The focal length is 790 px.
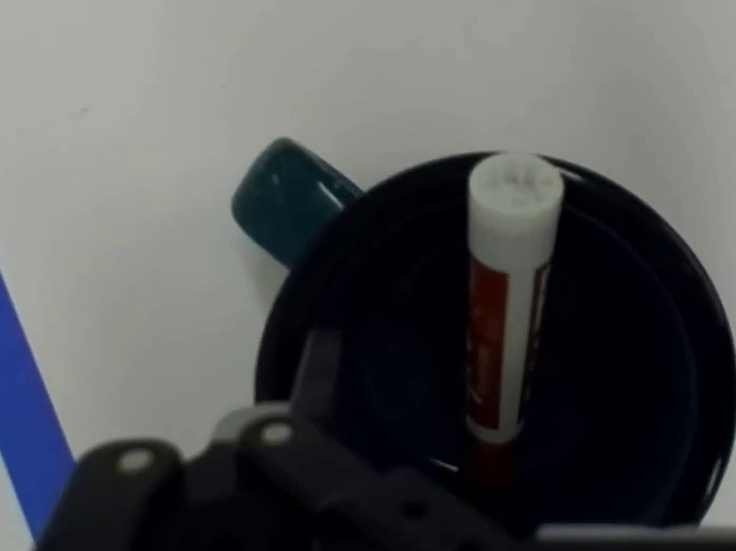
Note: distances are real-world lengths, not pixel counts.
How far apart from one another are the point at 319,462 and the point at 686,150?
0.193 meters

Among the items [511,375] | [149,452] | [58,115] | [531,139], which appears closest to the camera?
[149,452]

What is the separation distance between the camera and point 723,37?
9.86 inches

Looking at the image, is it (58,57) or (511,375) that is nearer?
(511,375)

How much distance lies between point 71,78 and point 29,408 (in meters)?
0.115

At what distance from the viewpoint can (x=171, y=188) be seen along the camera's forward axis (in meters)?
0.274

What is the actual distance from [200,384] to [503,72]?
146 millimetres

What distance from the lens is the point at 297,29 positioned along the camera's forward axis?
0.881ft

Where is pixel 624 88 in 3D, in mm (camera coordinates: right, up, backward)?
(84, 61, -254)

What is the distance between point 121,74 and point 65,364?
102 millimetres

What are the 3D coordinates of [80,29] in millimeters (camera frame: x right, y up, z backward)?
(-99, 85, -278)

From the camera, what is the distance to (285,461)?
0.109 m

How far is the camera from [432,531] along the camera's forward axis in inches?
3.44

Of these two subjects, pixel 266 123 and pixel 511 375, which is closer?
pixel 511 375

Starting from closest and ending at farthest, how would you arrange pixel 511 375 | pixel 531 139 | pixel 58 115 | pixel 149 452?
pixel 149 452, pixel 511 375, pixel 531 139, pixel 58 115

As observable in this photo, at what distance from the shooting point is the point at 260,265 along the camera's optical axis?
27.0 cm

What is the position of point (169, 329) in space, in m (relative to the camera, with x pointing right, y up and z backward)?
(-0.067, -0.019, -0.274)

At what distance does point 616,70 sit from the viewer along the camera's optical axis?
10.03 inches

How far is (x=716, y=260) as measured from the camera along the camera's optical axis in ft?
0.823

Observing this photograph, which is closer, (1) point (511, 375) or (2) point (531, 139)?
(1) point (511, 375)

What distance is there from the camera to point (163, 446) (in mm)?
114

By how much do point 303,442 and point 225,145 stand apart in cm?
17.6

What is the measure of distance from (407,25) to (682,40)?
0.090 meters
